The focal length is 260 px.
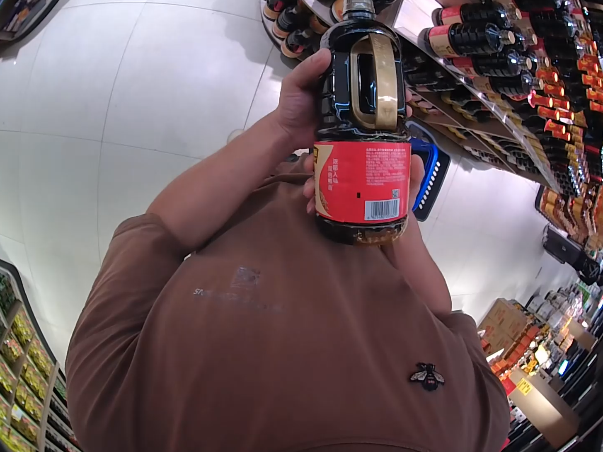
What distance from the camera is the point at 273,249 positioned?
24.6cm

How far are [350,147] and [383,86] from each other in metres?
0.061

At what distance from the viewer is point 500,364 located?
7.925 feet

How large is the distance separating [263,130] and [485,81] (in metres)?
0.745

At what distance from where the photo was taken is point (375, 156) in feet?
0.661

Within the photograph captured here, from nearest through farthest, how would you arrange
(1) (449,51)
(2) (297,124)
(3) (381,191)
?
(3) (381,191), (2) (297,124), (1) (449,51)

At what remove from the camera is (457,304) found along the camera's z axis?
3588 millimetres

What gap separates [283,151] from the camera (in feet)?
0.982

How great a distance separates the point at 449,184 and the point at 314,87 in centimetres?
224.1

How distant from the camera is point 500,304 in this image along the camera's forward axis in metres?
4.522

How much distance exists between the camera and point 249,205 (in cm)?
38.2

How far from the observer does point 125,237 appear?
233mm

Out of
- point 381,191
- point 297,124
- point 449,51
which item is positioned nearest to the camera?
point 381,191

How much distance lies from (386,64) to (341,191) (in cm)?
12.1

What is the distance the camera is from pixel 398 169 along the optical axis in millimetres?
210

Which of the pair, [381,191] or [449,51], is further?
[449,51]

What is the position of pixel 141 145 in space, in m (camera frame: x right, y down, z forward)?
(-0.927, -0.453, 1.194)

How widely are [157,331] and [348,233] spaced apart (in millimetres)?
180

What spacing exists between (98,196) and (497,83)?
212.6 cm

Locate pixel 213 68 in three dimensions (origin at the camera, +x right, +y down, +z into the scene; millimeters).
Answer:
(-500, -852, 1140)

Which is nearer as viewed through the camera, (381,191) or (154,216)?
(381,191)

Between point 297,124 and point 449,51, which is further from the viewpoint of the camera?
point 449,51

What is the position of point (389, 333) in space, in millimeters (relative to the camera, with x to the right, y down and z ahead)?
(74, 92, 195)
